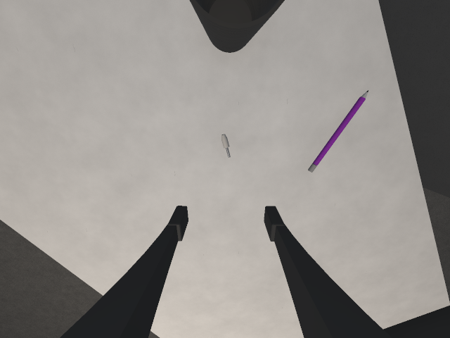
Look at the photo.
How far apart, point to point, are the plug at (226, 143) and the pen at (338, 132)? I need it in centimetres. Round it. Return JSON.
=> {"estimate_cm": 18}
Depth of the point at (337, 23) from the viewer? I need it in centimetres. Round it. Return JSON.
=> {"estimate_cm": 23}
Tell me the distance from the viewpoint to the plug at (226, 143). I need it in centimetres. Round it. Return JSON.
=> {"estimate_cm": 27}
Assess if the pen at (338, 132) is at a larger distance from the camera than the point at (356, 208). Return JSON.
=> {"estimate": false}
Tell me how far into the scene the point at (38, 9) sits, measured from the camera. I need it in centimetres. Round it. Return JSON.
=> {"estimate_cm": 21}
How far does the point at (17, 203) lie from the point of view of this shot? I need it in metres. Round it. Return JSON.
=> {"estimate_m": 0.30}
